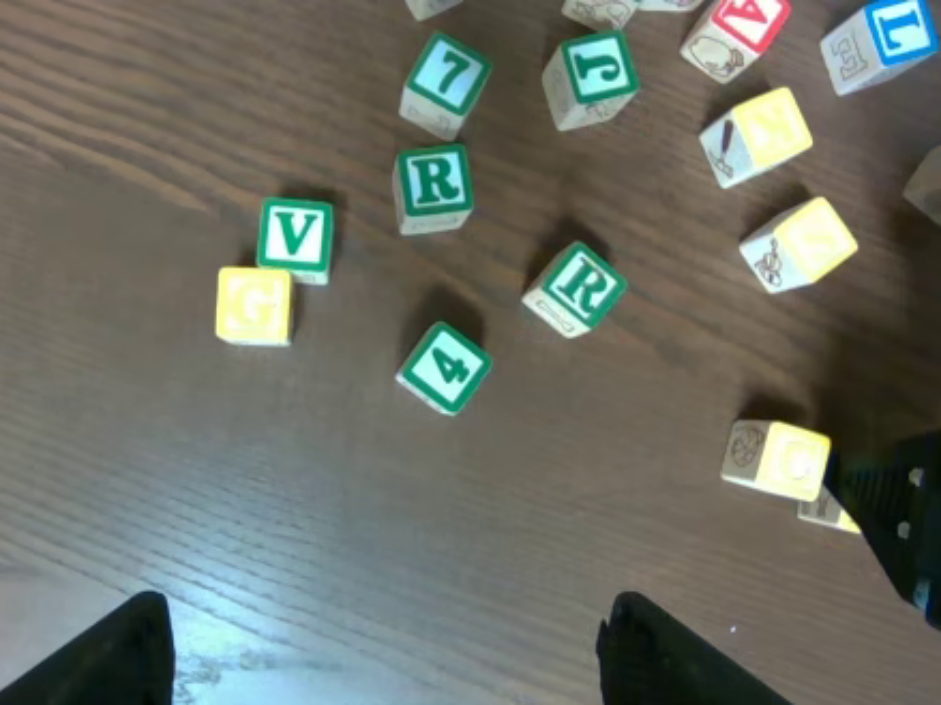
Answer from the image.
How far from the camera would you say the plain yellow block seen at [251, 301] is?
29.4 centimetres

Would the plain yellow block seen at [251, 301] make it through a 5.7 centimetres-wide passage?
Yes

